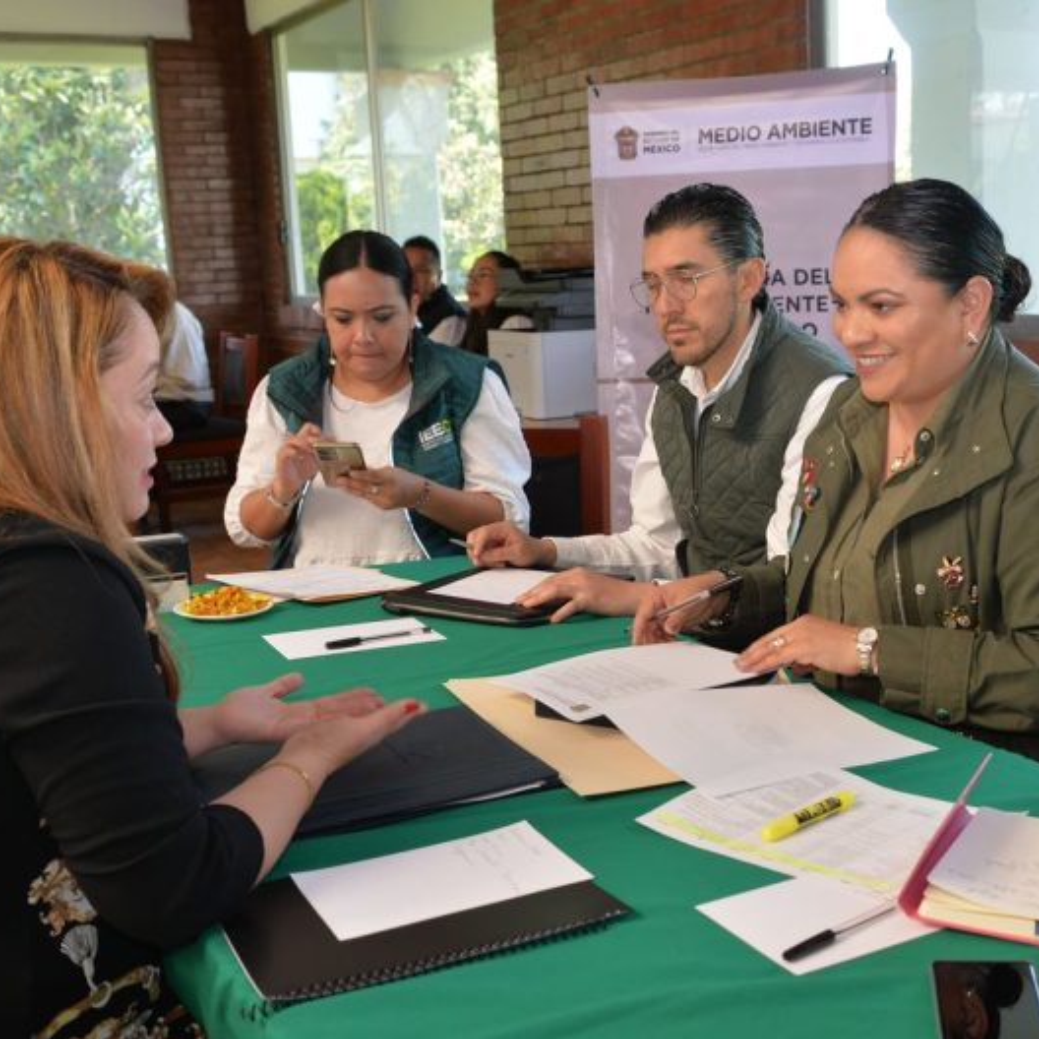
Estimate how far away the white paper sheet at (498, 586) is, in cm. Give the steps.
Edge pixels: (430, 592), (552, 574)
Physical size across the view ≈ 21.6 cm
Apparent size = √((552 − 430)² + (592 − 574)²) = 123 px
Focal length ≈ 1400 px
Depth = focal length × physical size / apparent size = 1400 × 21.6 / 123 = 245.9 cm
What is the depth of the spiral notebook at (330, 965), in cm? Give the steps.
Edge pixels: (244, 970), (603, 888)
Physical size across the view ≈ 30.0 cm
Apparent size = √((603 − 244)² + (970 − 888)²) = 368 px
Depth = focal length × physical size / apparent size = 1400 × 30.0 / 368 = 114.1 cm
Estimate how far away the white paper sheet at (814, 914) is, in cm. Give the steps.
Edge pixels: (695, 908), (935, 929)
Physical size across the view ≈ 19.8 cm
Apparent size = √((935 − 695)² + (929 − 908)²) = 241 px
Depth = focal length × physical size / apparent size = 1400 × 19.8 / 241 = 115.0 cm
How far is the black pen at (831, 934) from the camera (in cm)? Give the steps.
Edge pixels: (782, 959), (893, 904)
Physical size across the view ≈ 9.8 cm
Apparent size = √((893 − 782)² + (959 − 904)²) = 124 px
Depth = focal length × physical size / apparent size = 1400 × 9.8 / 124 = 110.6 cm
